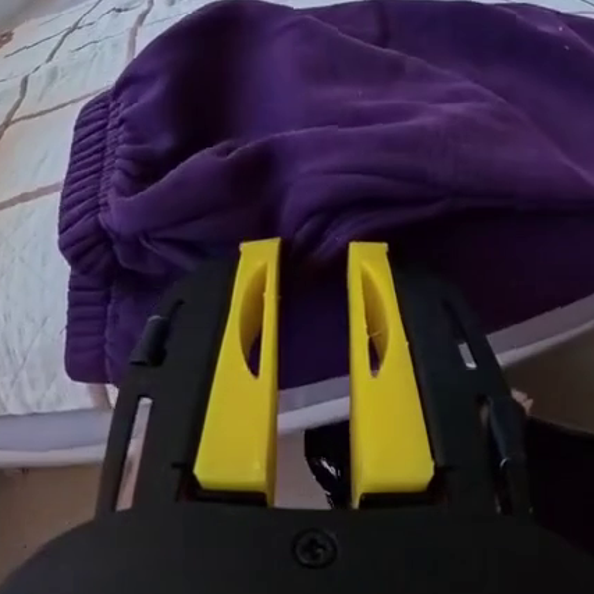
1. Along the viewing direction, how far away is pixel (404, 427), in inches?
It's 2.9 in away.
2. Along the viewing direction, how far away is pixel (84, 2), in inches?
It's 30.4 in away.
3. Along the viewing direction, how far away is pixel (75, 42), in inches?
It's 22.0 in away.
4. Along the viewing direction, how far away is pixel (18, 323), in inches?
It's 9.9 in away.
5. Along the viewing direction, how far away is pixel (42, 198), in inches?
It's 11.8 in away.
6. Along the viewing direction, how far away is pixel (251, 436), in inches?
It's 2.8 in away.
